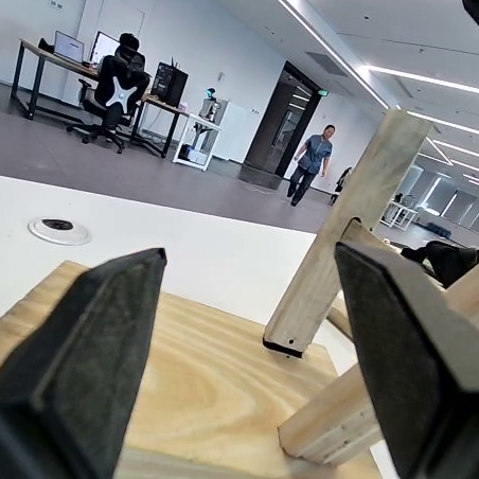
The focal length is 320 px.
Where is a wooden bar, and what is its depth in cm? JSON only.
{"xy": [393, 147], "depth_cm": 22.9}
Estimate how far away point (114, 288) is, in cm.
6.9
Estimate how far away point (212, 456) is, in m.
0.172
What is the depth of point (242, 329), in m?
0.288
